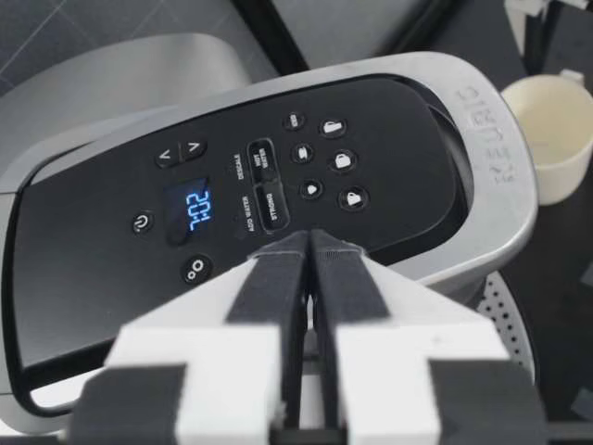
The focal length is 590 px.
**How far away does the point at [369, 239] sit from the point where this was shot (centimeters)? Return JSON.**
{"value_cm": 19.7}

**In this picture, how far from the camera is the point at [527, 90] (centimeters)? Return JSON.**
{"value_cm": 42.0}

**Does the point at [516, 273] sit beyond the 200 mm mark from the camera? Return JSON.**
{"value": true}

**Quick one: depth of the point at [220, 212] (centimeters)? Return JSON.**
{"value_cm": 21.2}

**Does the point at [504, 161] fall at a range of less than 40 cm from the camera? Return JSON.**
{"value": true}

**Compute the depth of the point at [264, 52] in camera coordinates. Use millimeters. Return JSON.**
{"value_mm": 444}

